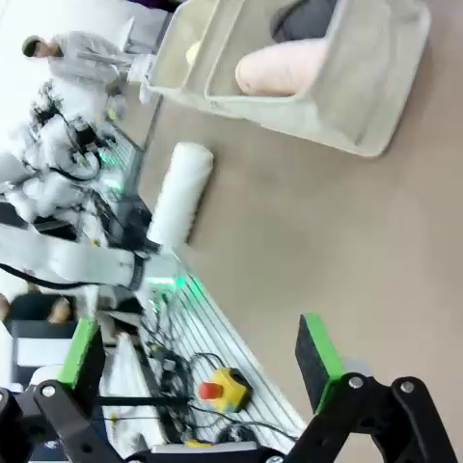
**Can the hand, opened 3.4cm, get around the white towel seen at (x=180, y=193)? (yes/no)**
no

**what is distance between the white towel seen at (x=180, y=193) and the pink towel seen at (x=280, y=68)
Answer in cm.**
33.1cm

**Determine the length of the white towel seen at (x=180, y=193). Answer in cm.**
21.9cm

